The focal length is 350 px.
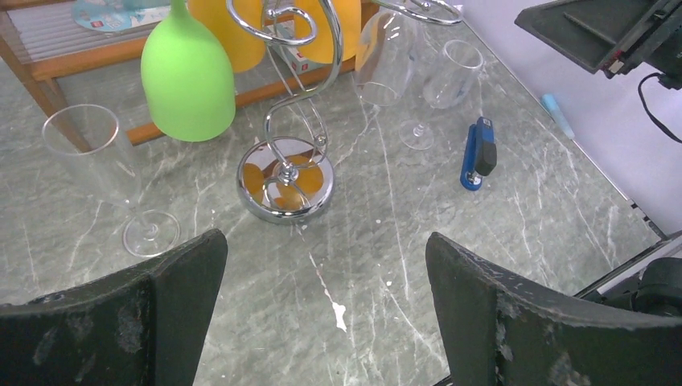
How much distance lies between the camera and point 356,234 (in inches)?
19.92

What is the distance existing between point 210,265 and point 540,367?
0.108 metres

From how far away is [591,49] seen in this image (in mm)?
278

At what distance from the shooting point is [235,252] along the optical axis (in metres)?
0.459

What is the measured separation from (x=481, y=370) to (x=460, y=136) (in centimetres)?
60.8

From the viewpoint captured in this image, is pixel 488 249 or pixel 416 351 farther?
pixel 488 249

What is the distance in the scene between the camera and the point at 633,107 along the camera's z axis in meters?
0.640

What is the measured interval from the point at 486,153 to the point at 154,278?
55.5cm

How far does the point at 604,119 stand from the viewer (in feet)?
2.264

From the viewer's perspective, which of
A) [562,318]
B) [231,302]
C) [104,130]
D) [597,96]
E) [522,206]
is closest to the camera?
[562,318]

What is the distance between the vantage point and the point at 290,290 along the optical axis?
0.447 meters

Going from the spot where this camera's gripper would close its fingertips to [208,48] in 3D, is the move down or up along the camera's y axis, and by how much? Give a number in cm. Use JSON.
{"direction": "up", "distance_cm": 13.5}

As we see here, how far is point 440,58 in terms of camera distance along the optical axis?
485 millimetres

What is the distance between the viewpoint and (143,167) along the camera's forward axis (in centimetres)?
49.6

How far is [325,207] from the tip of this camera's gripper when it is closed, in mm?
370

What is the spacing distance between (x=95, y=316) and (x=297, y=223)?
42.8 cm

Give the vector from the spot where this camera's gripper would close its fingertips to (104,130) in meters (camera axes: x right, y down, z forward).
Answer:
(-0.201, -0.074, 0.153)

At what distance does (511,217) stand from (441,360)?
0.269m

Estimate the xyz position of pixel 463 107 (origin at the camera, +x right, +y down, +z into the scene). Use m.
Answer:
(0.247, -0.176, 0.692)

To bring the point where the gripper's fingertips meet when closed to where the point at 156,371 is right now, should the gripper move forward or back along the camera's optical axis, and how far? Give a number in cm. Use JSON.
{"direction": "back", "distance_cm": 5.7}

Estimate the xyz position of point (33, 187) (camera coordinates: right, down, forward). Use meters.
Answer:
(-0.403, -0.010, 0.451)

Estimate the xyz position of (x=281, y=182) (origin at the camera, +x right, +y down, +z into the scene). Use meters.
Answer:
(-0.084, -0.017, 0.500)

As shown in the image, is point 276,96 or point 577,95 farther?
point 577,95

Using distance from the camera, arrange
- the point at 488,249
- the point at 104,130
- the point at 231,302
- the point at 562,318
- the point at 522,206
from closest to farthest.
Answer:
the point at 562,318, the point at 104,130, the point at 231,302, the point at 488,249, the point at 522,206

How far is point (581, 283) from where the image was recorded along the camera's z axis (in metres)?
0.536

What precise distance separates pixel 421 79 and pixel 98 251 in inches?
24.76

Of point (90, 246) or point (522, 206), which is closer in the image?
point (90, 246)
